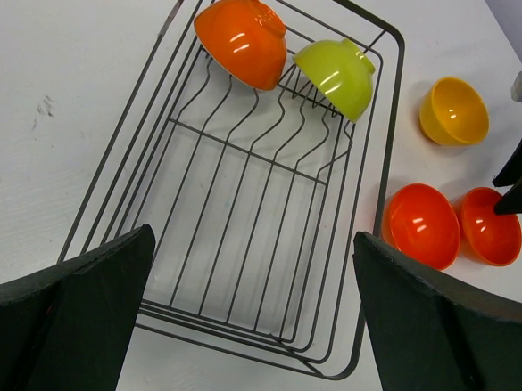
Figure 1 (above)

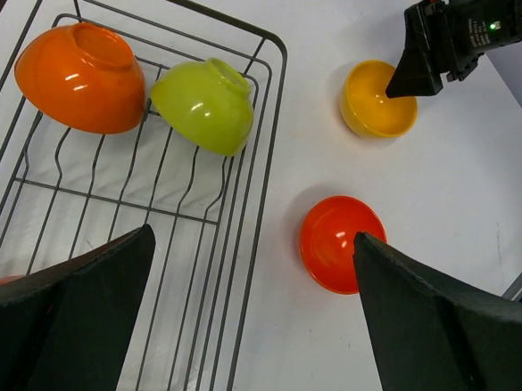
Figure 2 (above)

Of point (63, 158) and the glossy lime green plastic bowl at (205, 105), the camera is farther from point (63, 158).
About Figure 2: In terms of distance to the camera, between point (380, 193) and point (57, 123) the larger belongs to point (380, 193).
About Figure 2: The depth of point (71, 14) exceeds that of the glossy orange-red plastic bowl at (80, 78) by 0.109 meters.
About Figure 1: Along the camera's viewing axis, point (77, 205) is 0.357 meters out.
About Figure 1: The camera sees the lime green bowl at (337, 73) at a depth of 0.373 meters.
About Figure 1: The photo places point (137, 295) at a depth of 0.133 meters.
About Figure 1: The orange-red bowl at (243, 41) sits 0.354 meters from the camera.
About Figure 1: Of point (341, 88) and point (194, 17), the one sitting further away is point (194, 17).
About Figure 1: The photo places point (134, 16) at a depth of 0.434 meters.
